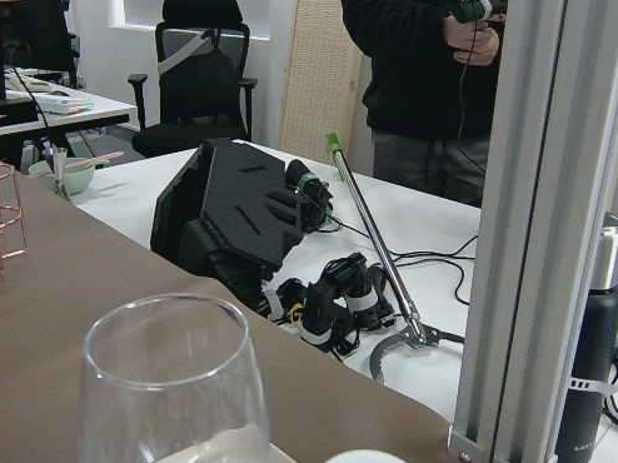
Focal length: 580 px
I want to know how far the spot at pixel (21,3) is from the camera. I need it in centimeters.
183.8 cm or so.
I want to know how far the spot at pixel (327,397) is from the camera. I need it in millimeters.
I'd estimate 493 mm.
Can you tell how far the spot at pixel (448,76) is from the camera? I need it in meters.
1.262 m or so.
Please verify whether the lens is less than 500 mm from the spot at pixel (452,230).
no
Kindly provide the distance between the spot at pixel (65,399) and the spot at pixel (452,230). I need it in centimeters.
I'd say 77.2 cm.
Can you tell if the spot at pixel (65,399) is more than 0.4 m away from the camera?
yes
